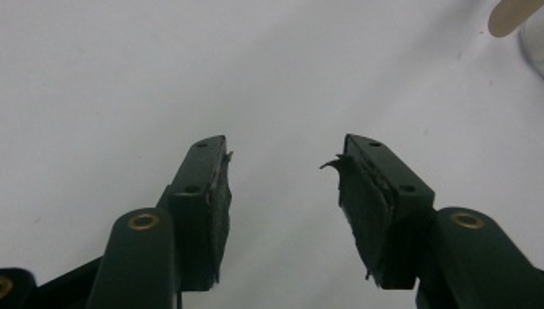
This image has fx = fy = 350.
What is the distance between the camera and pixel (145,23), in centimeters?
20.4cm

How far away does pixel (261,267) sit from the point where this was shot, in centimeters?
15.7cm

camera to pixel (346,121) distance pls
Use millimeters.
188mm

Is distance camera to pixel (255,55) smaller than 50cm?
yes

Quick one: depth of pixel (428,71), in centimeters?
20.4cm

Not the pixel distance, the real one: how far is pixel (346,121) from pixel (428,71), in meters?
0.060m

